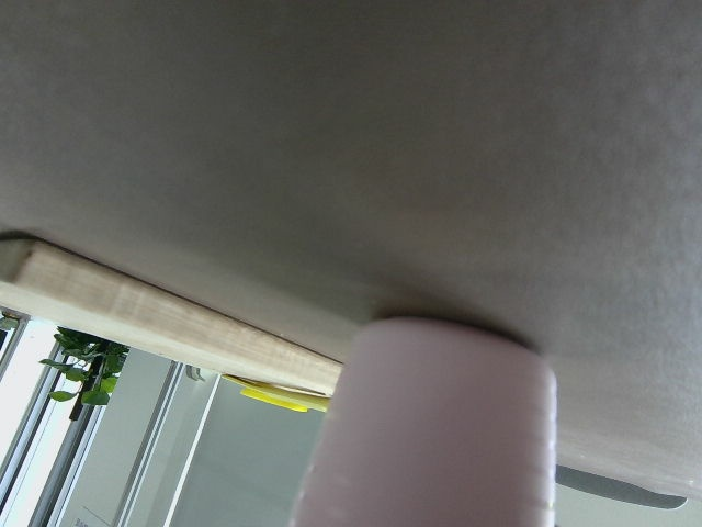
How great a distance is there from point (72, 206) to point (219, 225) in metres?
0.044

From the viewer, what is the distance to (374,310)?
139mm

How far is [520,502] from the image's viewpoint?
10.8 cm

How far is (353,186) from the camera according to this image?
0.071 meters

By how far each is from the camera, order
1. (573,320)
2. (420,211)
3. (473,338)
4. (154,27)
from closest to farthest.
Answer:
(154,27)
(420,211)
(573,320)
(473,338)

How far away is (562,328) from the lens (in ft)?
0.358

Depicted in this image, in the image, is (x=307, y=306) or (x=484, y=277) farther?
(x=307, y=306)

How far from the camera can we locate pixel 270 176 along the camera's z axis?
0.249 feet

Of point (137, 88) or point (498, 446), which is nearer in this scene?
point (137, 88)

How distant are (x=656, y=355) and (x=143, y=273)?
0.522 ft

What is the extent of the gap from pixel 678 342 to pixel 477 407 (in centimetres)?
4.2

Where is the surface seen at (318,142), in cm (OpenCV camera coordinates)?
(-0.4, -1.5, 6.3)

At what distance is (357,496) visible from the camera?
110 mm

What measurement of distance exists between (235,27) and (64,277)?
159mm

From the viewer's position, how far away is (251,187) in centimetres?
8.1

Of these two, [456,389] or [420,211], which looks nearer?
[420,211]

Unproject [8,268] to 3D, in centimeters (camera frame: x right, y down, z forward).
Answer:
(-11.5, 0.2, 16.9)

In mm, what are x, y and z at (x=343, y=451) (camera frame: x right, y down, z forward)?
(-2, 44, 119)

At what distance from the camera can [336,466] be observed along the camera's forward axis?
0.118m

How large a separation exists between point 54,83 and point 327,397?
0.880 ft

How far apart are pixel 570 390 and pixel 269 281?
0.109 meters

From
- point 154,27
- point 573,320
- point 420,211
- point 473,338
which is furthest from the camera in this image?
point 473,338

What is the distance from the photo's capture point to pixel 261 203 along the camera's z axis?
8.7 centimetres
